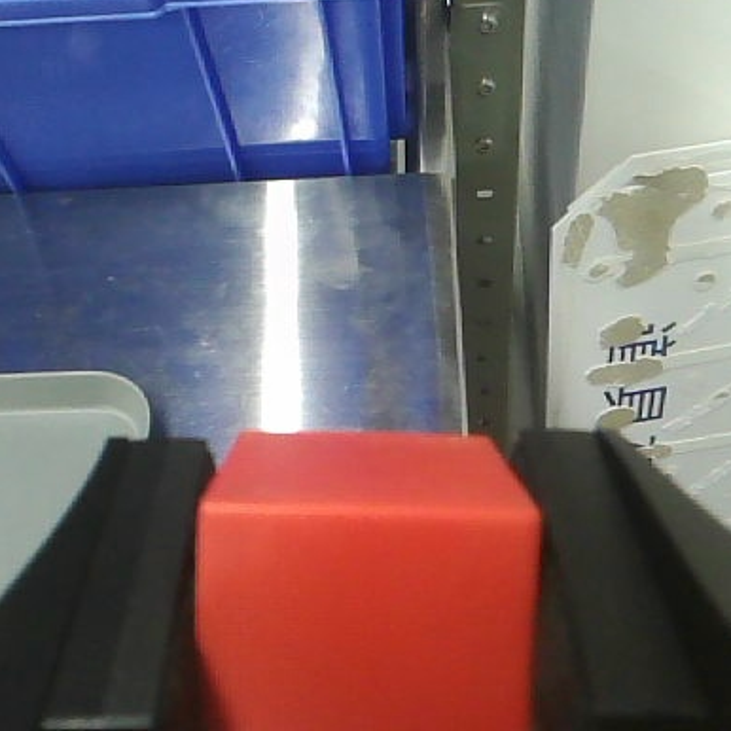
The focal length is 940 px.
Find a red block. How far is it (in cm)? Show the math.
Location: (366, 561)
Edges: (197, 581), (536, 581)
Apparent size = 536 - 197 = 339 px
Physical size: about 3.3 cm
Depth = focal length * physical size / apparent size = 940 * 3.3 / 339 = 9.2 cm
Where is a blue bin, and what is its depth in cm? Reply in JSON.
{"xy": [218, 40], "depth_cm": 48.4}
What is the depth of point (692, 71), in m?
0.75
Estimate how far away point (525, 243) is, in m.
0.98
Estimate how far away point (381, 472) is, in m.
0.10
